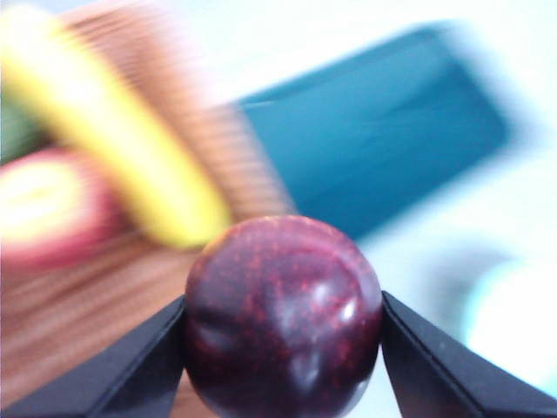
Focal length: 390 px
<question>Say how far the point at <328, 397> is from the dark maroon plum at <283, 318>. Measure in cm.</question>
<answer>2.3 cm</answer>
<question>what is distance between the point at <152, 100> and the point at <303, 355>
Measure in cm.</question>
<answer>27.0 cm</answer>
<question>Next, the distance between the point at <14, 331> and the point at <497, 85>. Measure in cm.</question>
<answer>46.4 cm</answer>
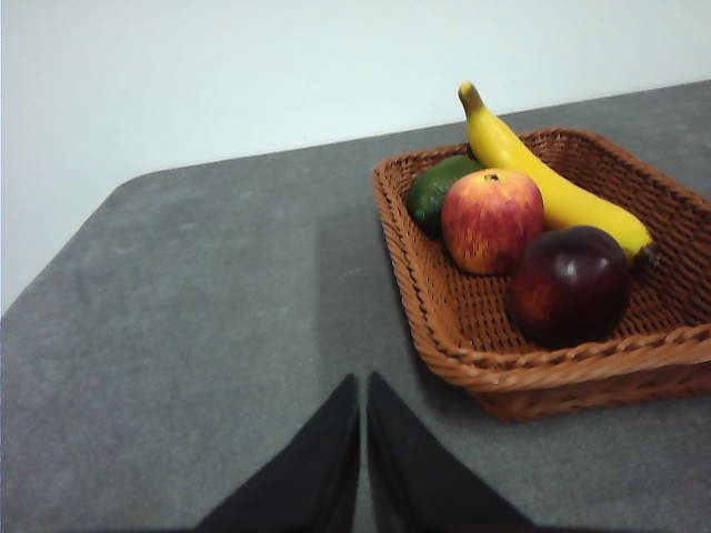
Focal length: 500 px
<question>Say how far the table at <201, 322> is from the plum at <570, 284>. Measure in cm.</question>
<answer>26.3 cm</answer>
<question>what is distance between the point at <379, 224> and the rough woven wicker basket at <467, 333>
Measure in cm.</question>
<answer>19.1 cm</answer>
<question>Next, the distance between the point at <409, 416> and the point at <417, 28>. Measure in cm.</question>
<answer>65.8 cm</answer>
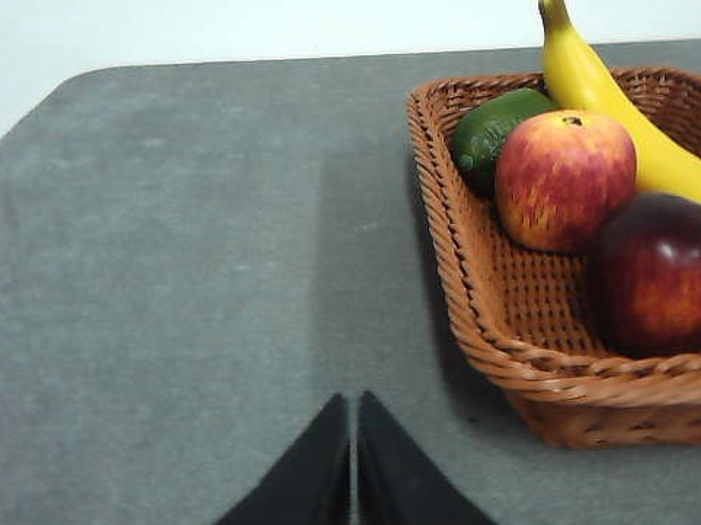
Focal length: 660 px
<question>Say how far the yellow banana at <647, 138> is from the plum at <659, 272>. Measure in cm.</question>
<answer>13.9 cm</answer>
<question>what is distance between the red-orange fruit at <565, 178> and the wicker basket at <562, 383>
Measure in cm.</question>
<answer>14.2 cm</answer>
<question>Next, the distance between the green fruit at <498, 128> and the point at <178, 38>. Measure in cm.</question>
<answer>43.2 cm</answer>
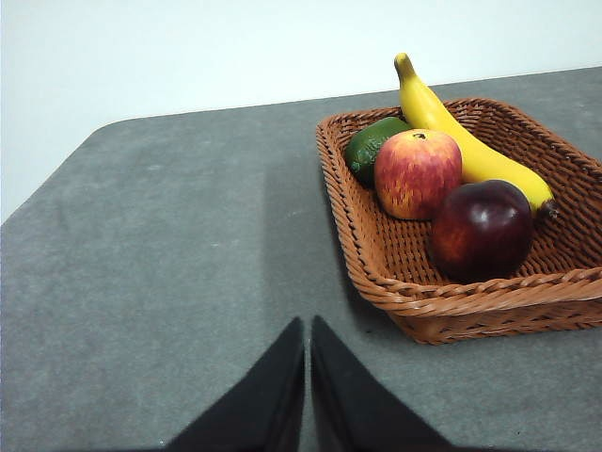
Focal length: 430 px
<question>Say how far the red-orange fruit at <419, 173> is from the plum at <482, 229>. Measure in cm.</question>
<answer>7.8 cm</answer>
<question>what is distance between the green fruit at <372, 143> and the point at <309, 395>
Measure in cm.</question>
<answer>23.4 cm</answer>
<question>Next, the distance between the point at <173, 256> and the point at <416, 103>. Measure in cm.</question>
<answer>26.3 cm</answer>
